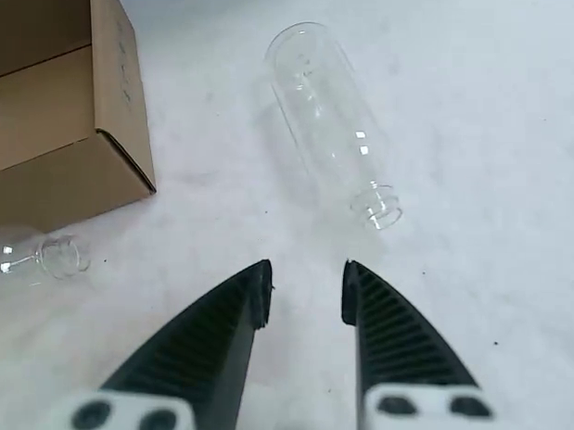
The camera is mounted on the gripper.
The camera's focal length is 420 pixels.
**Check: pixel (442, 122) nearer than 4.9 inches to camera?**
Nope.

**Is pixel (95, 407) or is pixel (61, 126) the farther one from the camera?**
Probably pixel (61, 126).

**What depth would a depth sensor at the camera report for pixel (47, 232)? A rough figure will do.**
Somewhere near 9 inches.

**How far away from the viewer does pixel (430, 286) sit? A rough figure will do.**
Maybe 7 inches.

